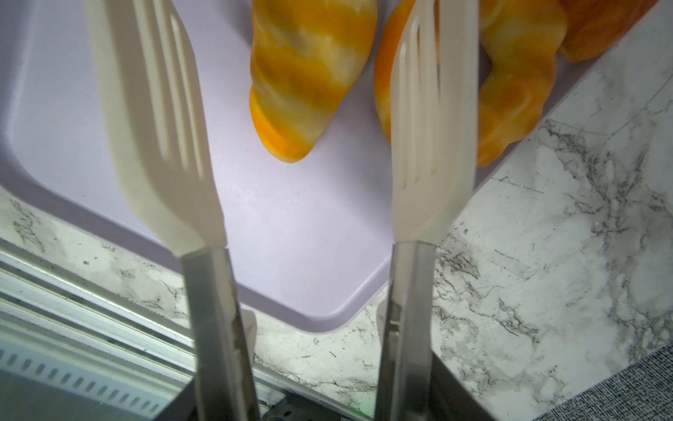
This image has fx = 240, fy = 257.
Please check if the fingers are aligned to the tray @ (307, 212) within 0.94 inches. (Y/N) Y
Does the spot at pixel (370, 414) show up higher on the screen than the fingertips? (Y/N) N
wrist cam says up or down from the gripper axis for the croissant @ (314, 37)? up
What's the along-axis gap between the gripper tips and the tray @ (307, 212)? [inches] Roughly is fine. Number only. 4
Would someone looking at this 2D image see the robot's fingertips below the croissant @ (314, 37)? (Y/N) Y
